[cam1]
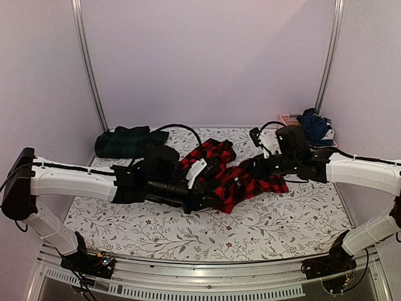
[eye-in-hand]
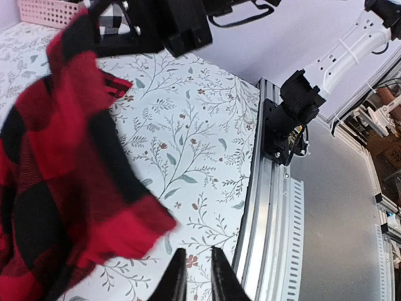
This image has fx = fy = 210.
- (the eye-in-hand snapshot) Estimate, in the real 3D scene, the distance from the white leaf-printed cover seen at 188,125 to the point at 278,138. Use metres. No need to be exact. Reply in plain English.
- The Euclidean distance from the white leaf-printed cover seen at 188,125 to the point at 278,138 measures 0.20 m.
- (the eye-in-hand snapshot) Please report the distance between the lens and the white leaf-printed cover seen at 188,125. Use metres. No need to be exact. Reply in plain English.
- The scene depth at the white leaf-printed cover seen at 188,125 is 0.39 m.
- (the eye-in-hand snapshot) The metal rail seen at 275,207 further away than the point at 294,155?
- Nope.
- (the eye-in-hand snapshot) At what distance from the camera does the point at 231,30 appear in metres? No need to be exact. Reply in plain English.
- The z-distance from the camera to the point at 231,30 is 0.53 m.
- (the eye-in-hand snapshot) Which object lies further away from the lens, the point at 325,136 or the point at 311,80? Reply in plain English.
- For the point at 325,136 versus the point at 311,80, the deeper object is the point at 325,136.
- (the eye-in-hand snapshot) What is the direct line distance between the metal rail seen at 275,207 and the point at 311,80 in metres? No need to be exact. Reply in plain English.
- The metal rail seen at 275,207 and the point at 311,80 sit about 0.24 m from each other.
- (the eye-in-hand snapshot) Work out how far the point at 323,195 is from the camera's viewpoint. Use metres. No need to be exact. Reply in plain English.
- The distance from the camera to the point at 323,195 is 0.42 m.
